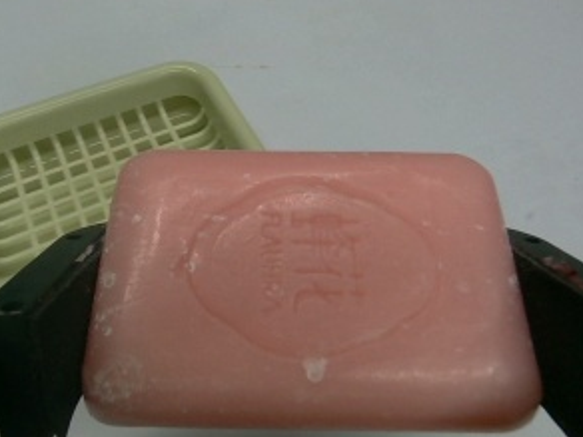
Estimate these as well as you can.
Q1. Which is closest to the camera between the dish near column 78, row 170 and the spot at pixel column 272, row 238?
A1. the spot at pixel column 272, row 238

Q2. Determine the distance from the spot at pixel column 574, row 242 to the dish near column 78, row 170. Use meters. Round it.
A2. about 0.22 meters

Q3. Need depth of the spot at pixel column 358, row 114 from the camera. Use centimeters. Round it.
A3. about 23 centimeters

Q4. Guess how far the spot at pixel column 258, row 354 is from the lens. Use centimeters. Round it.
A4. about 6 centimeters

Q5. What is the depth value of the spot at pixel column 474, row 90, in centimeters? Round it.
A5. about 25 centimeters

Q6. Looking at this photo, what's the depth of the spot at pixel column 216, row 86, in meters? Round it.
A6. about 0.19 meters

